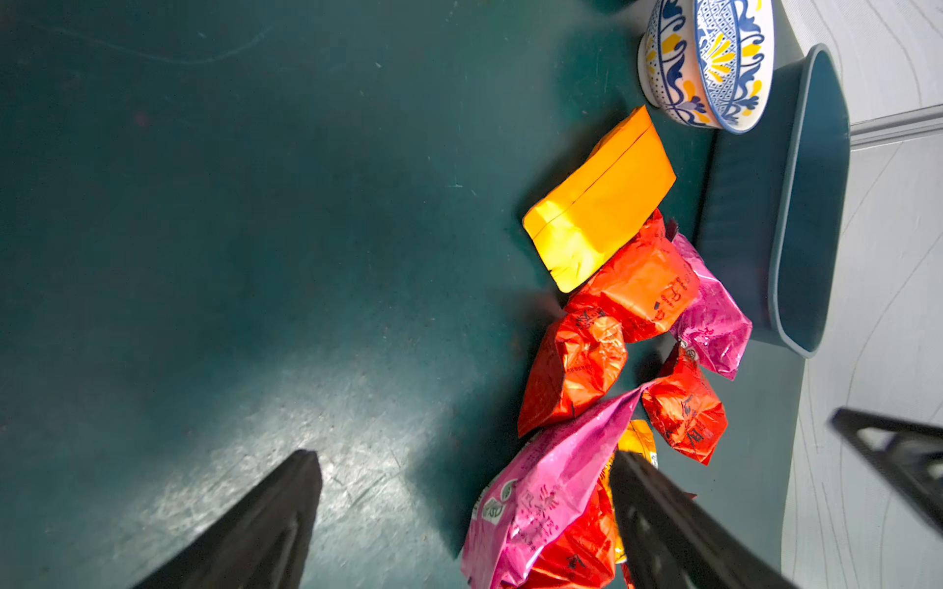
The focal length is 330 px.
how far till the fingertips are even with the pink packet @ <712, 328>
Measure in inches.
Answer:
5.5 inches
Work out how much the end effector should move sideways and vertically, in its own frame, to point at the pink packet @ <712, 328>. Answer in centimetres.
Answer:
right 17.7 centimetres, down 4.5 centimetres
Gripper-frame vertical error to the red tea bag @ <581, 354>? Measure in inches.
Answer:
down 1.0 inches
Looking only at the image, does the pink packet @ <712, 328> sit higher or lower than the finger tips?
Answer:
higher
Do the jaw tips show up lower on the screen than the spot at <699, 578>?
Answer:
no
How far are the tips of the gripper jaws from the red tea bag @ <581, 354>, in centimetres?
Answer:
10.8 centimetres
